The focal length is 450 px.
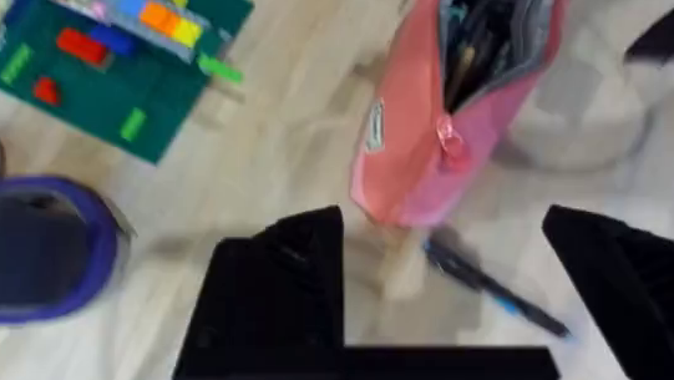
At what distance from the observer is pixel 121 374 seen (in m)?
0.325

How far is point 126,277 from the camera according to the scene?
33.7 centimetres

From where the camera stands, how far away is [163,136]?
35.6 centimetres

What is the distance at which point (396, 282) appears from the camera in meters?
0.353

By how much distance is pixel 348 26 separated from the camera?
0.391 meters

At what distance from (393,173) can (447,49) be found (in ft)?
0.388

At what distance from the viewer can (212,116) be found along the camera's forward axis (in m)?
0.365

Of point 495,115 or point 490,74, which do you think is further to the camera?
point 490,74

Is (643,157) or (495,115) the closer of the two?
(495,115)

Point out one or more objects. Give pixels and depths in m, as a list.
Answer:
- pen (495, 284): 0.353 m
- green brick baseplate (110, 62): 0.360 m
- pouch (445, 121): 0.271 m

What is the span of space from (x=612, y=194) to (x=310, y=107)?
0.266 meters

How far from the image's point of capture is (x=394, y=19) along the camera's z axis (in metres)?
0.396

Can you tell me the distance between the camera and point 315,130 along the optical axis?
0.371 meters

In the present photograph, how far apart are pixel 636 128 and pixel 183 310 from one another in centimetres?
40.7

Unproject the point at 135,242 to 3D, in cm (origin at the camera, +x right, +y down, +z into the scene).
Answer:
(-15.1, 3.9, 34.2)

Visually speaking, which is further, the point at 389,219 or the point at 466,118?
the point at 389,219

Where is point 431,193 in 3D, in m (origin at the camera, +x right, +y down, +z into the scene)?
(0.066, 0.003, 0.315)

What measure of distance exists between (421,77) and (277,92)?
134mm
